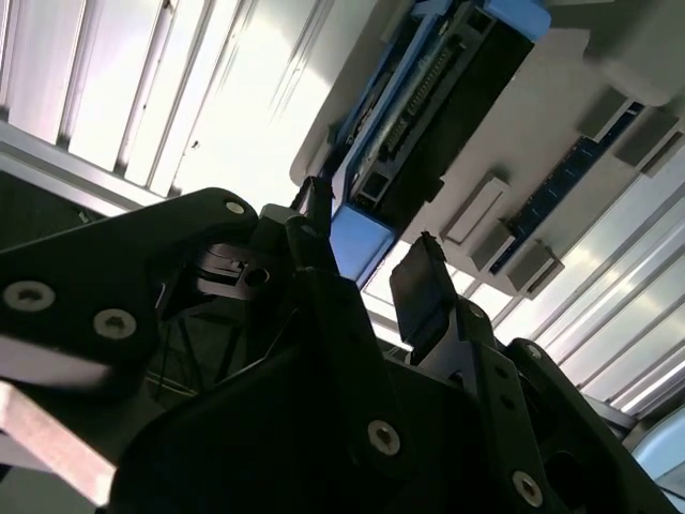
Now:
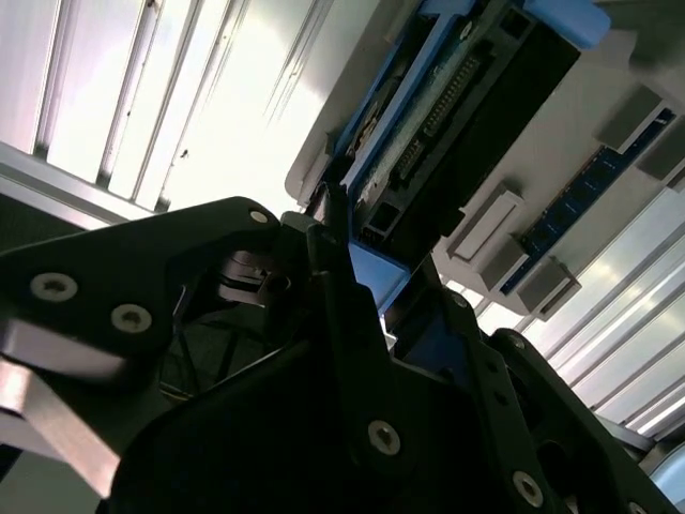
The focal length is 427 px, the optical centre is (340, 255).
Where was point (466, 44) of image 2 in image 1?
[442, 39]
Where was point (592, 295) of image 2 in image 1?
[575, 275]
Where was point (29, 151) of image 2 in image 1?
[52, 142]
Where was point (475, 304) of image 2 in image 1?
[466, 286]
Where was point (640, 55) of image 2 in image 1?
[592, 50]
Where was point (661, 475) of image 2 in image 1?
[643, 451]
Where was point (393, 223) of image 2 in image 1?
[383, 190]
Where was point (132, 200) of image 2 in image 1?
[146, 187]
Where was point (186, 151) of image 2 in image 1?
[197, 142]
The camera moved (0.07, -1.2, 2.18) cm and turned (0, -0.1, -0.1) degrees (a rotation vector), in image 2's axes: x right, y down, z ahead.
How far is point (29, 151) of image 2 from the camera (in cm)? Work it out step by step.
Same point in image 1: (52, 142)
Lens distortion: small
With the camera's turn undone = (52, 142) rotated by (0, 0.1, 0.1) degrees = (53, 142)
Shift in x = 53 - 29 = 24 px
Pixels from centre = 53 - 340 = -287 px
Depth = (focal length * move right - pixels from centre * move ahead) / shift = (427 * 0.07 - (-287) * 2.18) / 24 = (29.89 - (-625.66)) / 24 = 655.55 / 24 = 27.3 cm
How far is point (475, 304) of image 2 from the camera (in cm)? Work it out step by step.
Same point in image 1: (466, 286)
Lens distortion: small
With the camera's turn undone = (466, 286) rotated by (0, 0.1, 0.1) degrees = (467, 286)
Shift in y = 286 - 304 = -18 px
Pixels from centre = 286 - 255 = 31 px
Depth = (focal length * move down - pixels from centre * move ahead) / shift = (427 * (-1.2) - 31 * 2.18) / (-18) = (-512.4 - 67.58) / (-18) = -579.98 / (-18) = 32.2 cm
